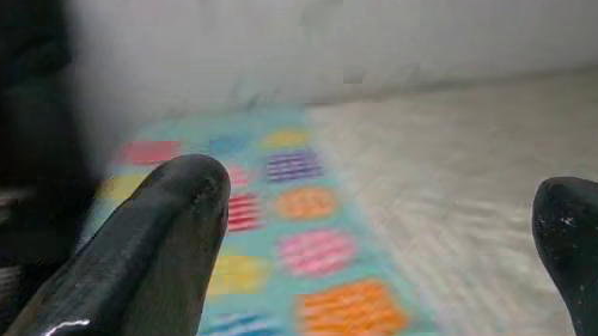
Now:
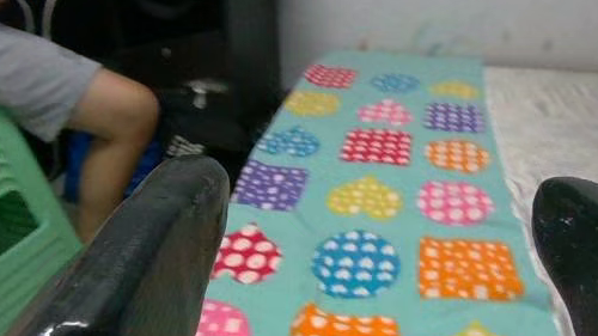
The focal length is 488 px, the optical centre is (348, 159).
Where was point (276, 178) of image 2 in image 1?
hidden
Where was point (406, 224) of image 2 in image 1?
[273, 289]
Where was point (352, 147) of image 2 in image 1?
hidden
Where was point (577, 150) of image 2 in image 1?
[409, 168]
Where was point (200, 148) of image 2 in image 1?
[6, 273]
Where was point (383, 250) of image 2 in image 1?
[255, 327]
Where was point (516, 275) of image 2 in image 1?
[394, 306]
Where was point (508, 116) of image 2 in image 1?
[341, 152]
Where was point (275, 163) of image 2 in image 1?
hidden
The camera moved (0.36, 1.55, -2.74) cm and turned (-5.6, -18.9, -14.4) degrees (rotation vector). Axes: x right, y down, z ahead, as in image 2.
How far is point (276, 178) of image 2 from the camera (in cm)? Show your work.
Match in image 1: hidden, so can't triangulate
Estimated depth ≈ 82.7 cm
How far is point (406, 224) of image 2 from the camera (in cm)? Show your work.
Match in image 1: (273, 289)
Lens distortion: small
Corrected for the turn = (273, 289) rotated by (5.6, 18.9, 14.4) degrees = (410, 237)
Shift in y = 237 − 224 = 13 px
Pixels from centre = 237 − 159 = 78 px
Depth = (focal length × move down − pixels from centre × move ahead) / shift = (488 × 1.55 − 78 × (-2.74)) / 13 = (756.4 − (-213.72)) / 13 = 970.12 / 13 = 74.6 cm
